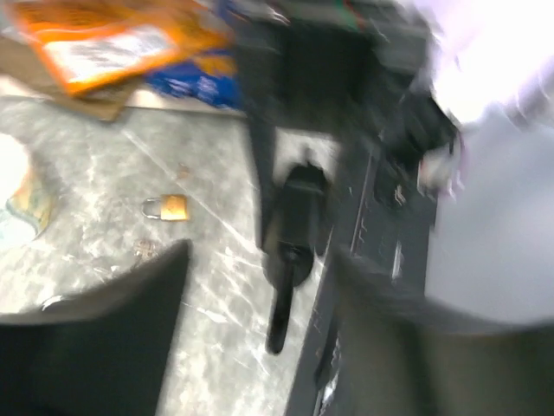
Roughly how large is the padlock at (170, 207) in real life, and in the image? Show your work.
True span ≈ 6.2 cm
Opposite edges: (141, 207), (187, 207)
Span in pixels = 187 - 141 = 46 px
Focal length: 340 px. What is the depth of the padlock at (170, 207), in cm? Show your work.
Depth = focal length × true span / span in pixels = 340 × 6.2 / 46 = 45.8 cm
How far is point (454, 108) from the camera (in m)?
0.454
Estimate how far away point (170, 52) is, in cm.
48.4
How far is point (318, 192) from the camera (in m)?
0.175
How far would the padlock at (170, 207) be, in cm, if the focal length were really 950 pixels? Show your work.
Depth = focal length × true span / span in pixels = 950 × 6.2 / 46 = 128.0 cm
